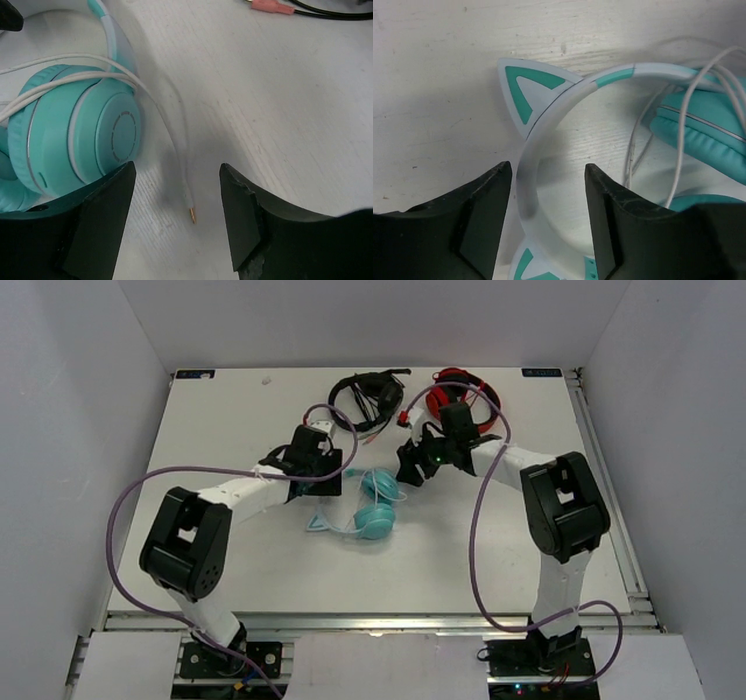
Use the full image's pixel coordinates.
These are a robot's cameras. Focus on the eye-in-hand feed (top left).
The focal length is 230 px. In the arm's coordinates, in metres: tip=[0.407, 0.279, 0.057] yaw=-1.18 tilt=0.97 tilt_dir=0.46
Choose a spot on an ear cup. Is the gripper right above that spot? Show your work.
Ear cup: at (88, 146)
Going straight down, the gripper lands at: (182, 167)
Gap right in the image ≈ -0.040 m
Gap up in the image ≈ 0.012 m
Image right, in the arm's axes = (cos(yaw), sin(yaw)) = (cos(-1.18), sin(-1.18)) = (0.381, -0.925)
Image up, in the arm's axes = (-sin(yaw), cos(yaw)) = (0.925, 0.381)
Move = gap right · image right + gap up · image up = -0.040 · (0.381, -0.925) + 0.012 · (0.925, 0.381) = (-0.004, 0.042) m
New position = tip + move = (0.407, 0.279) + (-0.004, 0.042) = (0.403, 0.321) m
Length of the move = √((-0.004)² + 0.042²) = 0.042 m
Lined up (within 0.02 m)? 0.042 ≥ 0.02, so no
